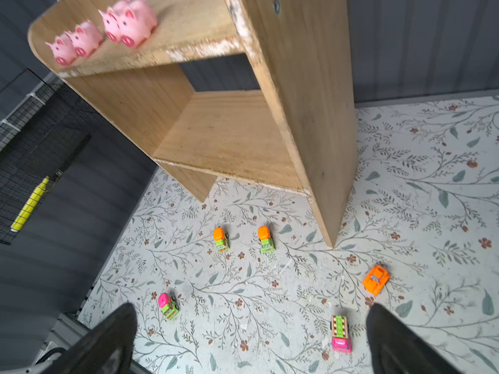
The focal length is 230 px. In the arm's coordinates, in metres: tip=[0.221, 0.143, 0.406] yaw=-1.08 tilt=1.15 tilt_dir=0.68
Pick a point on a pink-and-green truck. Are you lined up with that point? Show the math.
Pink-and-green truck: pixel (340, 334)
Where the gripper would land if it went straight down: (343, 355)
Gap right in the image ≈ 0.004 m
Gap up in the image ≈ 0.025 m
Image right, in the arm's axes = (cos(yaw), sin(yaw)) = (cos(-1.08), sin(-1.08)) = (0.471, -0.882)
Image up, in the arm's axes = (-sin(yaw), cos(yaw)) = (0.882, 0.471)
Move = gap right × image right + gap up × image up = 0.004 × (0.471, -0.882) + 0.025 × (0.882, 0.471) = (0.024, 0.008) m
New position = tip + move = (0.221, 0.143) + (0.024, 0.008) = (0.245, 0.151) m
Distance to move = √(0.024² + 0.008²) = 0.025 m
Lined up (within 0.02 m)? 0.025 ≥ 0.02, so no
